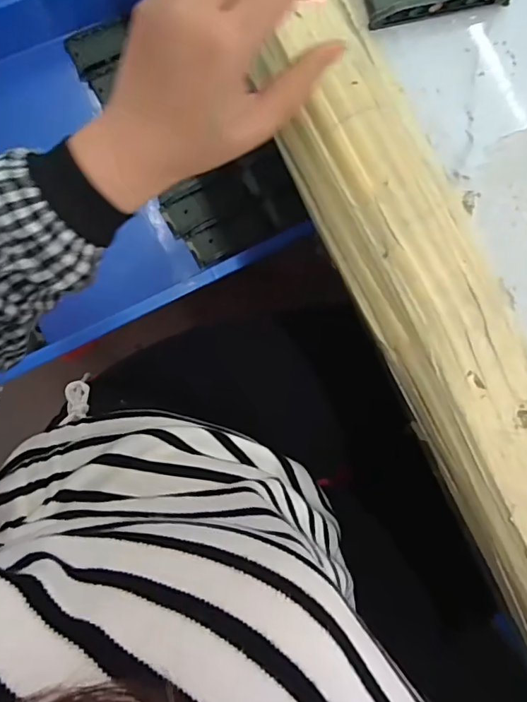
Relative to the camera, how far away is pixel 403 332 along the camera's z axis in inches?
11.91

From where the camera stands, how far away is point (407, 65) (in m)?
0.300

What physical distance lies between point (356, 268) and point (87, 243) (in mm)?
160

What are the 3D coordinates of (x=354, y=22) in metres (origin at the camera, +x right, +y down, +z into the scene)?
(0.057, -0.205, 0.291)

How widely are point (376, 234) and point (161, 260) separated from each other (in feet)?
1.096

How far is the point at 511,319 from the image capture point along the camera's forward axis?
0.312m

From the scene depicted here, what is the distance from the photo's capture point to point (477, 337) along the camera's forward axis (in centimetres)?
30.1

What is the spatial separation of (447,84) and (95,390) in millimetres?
359

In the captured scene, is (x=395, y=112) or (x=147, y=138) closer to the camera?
(x=147, y=138)

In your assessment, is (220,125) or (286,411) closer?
(220,125)

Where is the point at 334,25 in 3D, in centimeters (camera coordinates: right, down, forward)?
(4.4, -20.3, 28.9)

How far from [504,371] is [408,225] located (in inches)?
4.13

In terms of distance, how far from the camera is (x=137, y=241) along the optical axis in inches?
21.82

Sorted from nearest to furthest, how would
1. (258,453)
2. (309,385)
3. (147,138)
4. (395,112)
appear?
1. (147,138)
2. (395,112)
3. (258,453)
4. (309,385)

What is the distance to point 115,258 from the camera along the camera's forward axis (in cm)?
55.1

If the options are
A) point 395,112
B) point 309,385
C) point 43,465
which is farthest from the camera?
point 309,385

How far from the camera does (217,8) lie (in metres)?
0.197

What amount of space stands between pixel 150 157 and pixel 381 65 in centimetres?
16.4

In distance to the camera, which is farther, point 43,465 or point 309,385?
point 309,385

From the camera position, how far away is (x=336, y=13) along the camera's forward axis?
28.9cm

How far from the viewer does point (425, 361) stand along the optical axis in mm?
303

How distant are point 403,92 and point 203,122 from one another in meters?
0.144

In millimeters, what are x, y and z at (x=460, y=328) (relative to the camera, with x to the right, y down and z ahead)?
(115, -15, 298)
